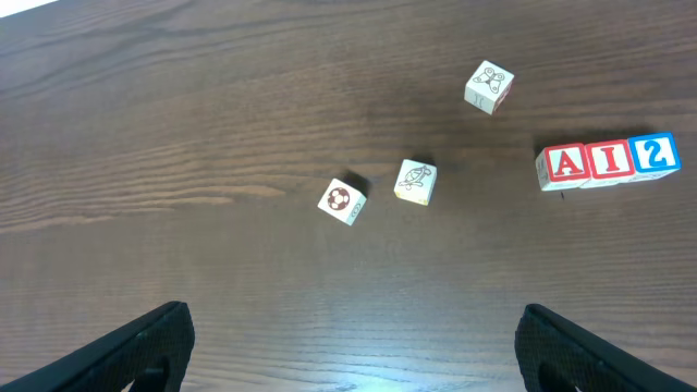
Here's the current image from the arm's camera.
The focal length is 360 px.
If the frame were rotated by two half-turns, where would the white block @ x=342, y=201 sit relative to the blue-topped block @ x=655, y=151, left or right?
left
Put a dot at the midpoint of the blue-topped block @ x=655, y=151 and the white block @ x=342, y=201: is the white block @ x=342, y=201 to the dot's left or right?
left
